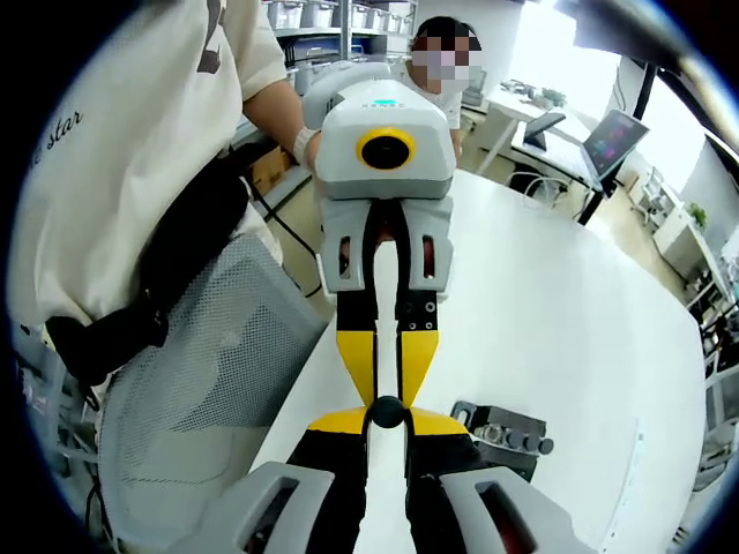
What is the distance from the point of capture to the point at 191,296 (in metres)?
0.181

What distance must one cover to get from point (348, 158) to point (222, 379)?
0.833 feet

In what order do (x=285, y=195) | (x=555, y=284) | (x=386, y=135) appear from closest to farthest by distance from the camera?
(x=386, y=135) → (x=555, y=284) → (x=285, y=195)

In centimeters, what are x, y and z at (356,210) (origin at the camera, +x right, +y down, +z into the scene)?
(-1.5, -4.8, 13.9)

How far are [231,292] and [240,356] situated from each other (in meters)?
0.074

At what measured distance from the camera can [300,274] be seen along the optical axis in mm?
1292

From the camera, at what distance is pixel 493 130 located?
2.100m

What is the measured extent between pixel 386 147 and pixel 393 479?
0.293 m

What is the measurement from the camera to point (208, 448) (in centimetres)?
19.1

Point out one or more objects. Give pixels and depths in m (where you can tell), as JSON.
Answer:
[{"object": "mesh chair", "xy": [198, 382]}, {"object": "vise", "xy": [505, 439], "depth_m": 0.188}, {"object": "round dark stopper", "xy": [387, 411], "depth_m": 0.115}]

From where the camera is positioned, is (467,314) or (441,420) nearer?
(441,420)

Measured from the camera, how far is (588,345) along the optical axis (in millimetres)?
293

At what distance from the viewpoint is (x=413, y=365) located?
0.418 ft

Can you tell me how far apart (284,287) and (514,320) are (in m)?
0.312

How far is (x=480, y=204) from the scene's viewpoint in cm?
45.9

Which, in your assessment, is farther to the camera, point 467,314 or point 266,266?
point 467,314

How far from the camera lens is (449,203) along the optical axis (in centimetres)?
14.3

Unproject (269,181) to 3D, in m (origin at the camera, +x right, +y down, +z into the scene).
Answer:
(-0.740, -0.723, 1.372)
